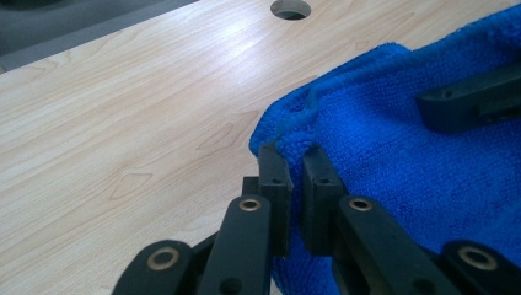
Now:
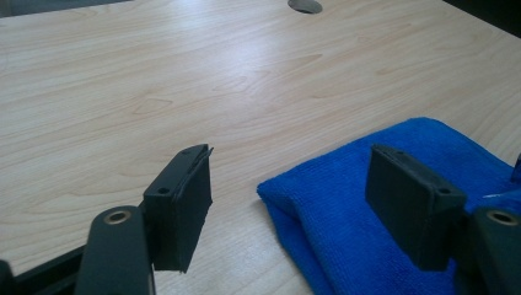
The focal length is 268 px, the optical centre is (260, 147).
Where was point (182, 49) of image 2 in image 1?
[157, 98]
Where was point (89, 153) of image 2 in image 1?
[65, 263]
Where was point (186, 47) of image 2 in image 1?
[161, 94]
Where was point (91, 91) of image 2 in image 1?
[60, 175]
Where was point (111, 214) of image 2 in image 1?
on the gripper
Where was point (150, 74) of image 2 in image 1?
[124, 139]
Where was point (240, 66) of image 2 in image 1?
[224, 110]
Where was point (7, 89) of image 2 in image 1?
out of view
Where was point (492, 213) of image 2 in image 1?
on the gripper
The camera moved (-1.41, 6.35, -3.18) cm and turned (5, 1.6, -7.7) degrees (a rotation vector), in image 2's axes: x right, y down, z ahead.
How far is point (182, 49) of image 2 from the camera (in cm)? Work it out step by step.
Same point in image 1: (157, 98)
Lens distortion: small
With the camera's turn undone = (157, 98) rotated by (-5, -1.6, 7.7) degrees = (156, 108)
Shift in y = 108 - 49 = 59 px
Pixels from centre = 108 - 147 = -39 px
Depth = (focal length * move down - pixels from centre * move ahead) / shift = (268 * 6.35 - (-39) * (-3.18)) / 59 = (1701.8 - 124.02) / 59 = 1577.78 / 59 = 26.7 cm
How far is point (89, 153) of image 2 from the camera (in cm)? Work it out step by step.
Same point in image 1: (65, 263)
Lens distortion: small
With the camera's turn undone = (65, 263) rotated by (-5, -1.6, 7.7) degrees = (29, 265)
Shift in y = 265 - 153 = 112 px
Pixels from centre = 265 - 147 = 118 px
Depth = (focal length * move down - pixels from centre * move ahead) / shift = (268 * 6.35 - 118 * (-3.18)) / 112 = (1701.8 - (-375.24)) / 112 = 2077.04 / 112 = 18.5 cm
